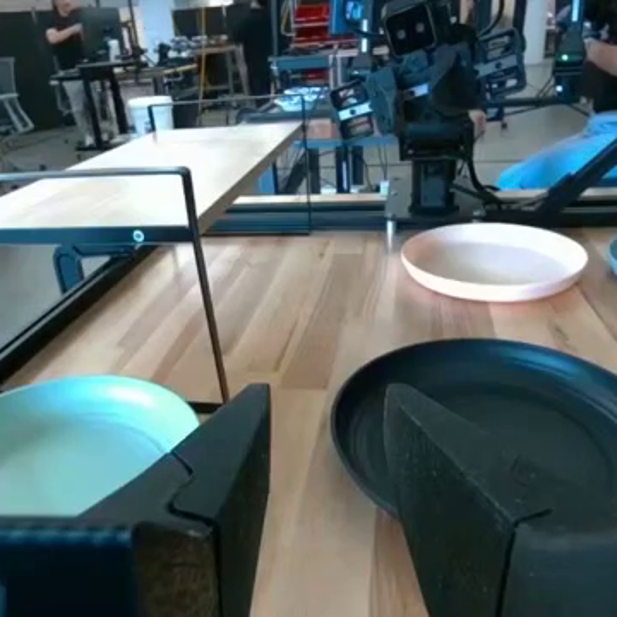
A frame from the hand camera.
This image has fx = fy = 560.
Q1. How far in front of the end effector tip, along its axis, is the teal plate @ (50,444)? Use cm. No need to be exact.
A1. 24cm

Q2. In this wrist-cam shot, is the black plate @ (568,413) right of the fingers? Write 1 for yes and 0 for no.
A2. 1

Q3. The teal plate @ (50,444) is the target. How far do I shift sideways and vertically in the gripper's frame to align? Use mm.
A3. left: 175mm and down: 164mm

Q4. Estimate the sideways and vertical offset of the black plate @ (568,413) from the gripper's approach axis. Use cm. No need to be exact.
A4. right: 18cm and down: 13cm

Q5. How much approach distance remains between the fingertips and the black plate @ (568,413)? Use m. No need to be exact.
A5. 0.22m

